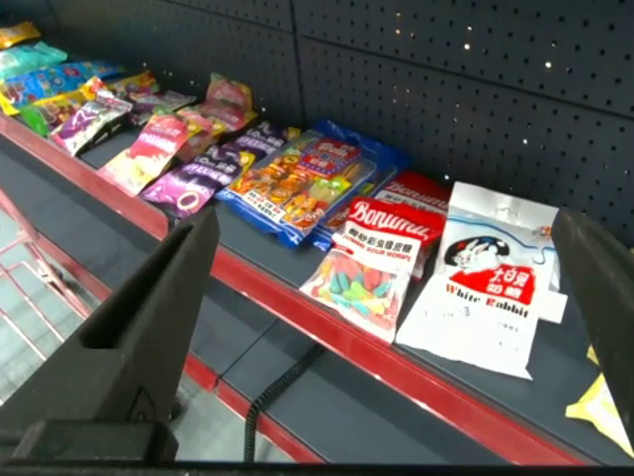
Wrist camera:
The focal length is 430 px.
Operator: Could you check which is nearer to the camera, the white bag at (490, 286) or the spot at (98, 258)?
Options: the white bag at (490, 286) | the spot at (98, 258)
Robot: the white bag at (490, 286)
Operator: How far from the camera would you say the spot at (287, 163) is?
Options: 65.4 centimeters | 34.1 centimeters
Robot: 65.4 centimeters
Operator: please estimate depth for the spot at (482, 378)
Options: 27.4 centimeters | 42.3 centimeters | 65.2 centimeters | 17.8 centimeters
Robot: 42.3 centimeters
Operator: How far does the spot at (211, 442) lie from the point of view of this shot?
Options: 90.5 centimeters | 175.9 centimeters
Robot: 90.5 centimeters
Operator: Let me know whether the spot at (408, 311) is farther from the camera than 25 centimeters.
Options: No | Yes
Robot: Yes
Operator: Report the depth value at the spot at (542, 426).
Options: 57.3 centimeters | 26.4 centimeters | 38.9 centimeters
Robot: 38.9 centimeters
